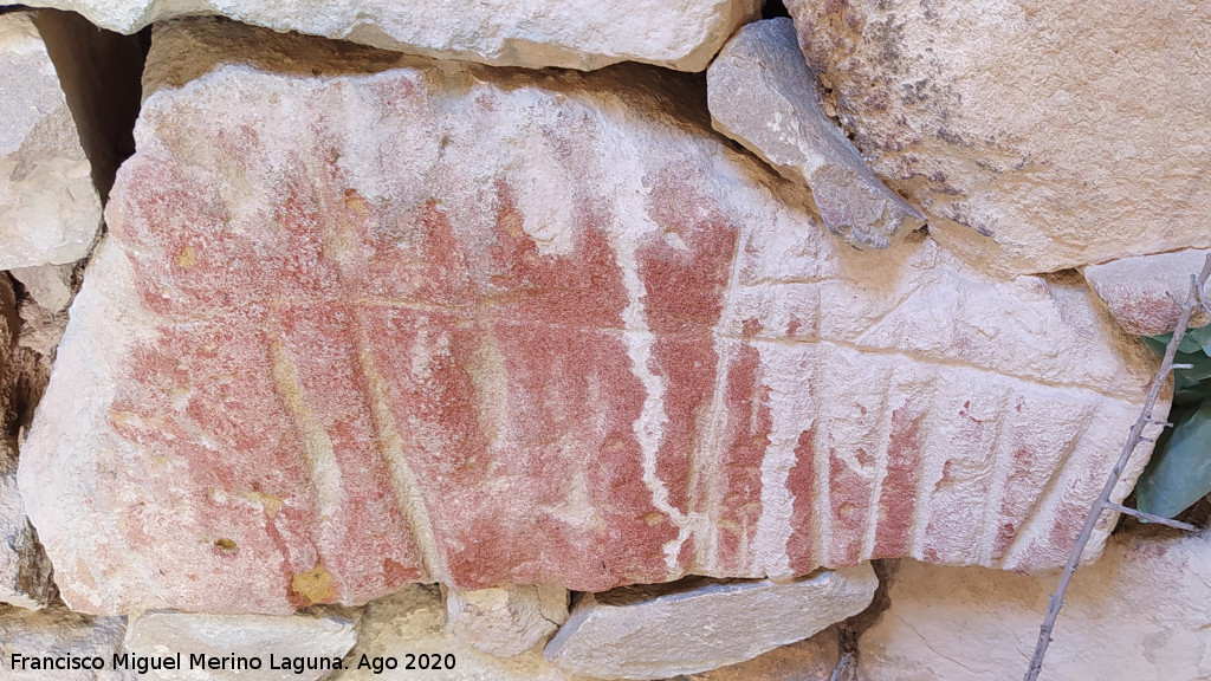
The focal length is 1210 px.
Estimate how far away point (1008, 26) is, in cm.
43.1
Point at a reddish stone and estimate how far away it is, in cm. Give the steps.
Pixel: (530, 361)
Edge pixels: (71, 328), (1140, 395)
Span in the image = √((1140 - 71)² + (395 - 328)²) = 1071 px
Actual span ≈ 44.0 cm
Depth = focal length · actual span / span in the image = 1210 · 44.0 / 1071 = 49.7 cm
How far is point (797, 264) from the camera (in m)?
0.490
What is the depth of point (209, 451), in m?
0.506
